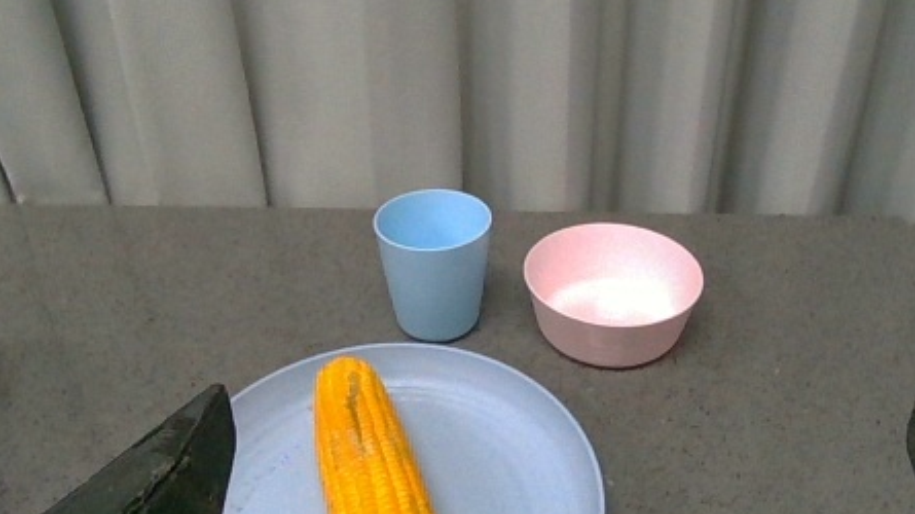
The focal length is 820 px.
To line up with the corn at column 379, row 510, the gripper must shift left.
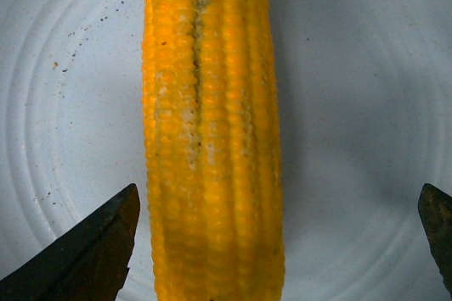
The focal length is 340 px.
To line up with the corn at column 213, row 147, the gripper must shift left.
